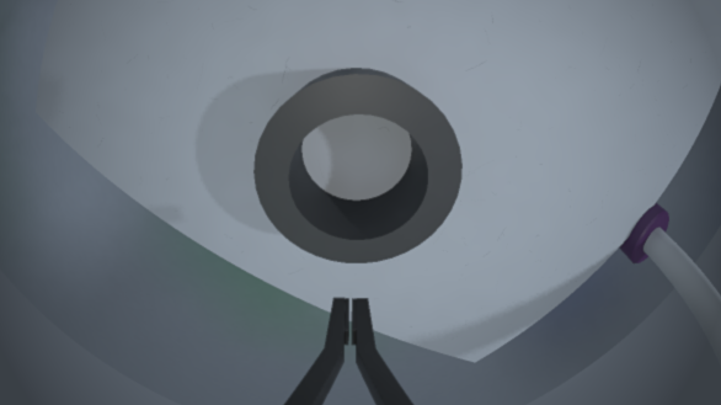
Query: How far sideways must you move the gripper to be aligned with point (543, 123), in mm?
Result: 148 millimetres to the right.
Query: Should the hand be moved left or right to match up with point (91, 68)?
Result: Left.
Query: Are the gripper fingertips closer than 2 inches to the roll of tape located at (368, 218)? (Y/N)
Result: N.
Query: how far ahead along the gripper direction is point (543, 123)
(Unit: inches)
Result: 4.4 inches.
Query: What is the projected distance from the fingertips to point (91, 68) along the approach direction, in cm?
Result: 10.7 centimetres.
